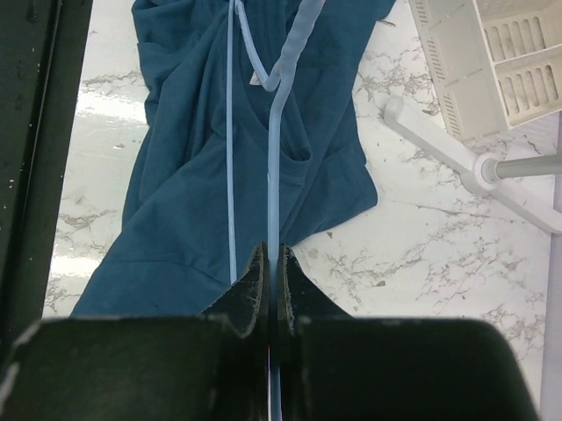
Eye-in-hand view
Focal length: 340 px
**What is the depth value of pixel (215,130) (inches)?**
I'd say 13.3 in.

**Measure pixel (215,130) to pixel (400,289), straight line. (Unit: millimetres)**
approx 320 mm

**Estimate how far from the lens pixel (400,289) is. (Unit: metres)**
Maybe 0.464 m.

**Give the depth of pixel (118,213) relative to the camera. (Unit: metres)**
0.359 m or so.

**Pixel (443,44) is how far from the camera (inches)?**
17.9 in or so.

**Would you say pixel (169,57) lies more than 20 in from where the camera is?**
No

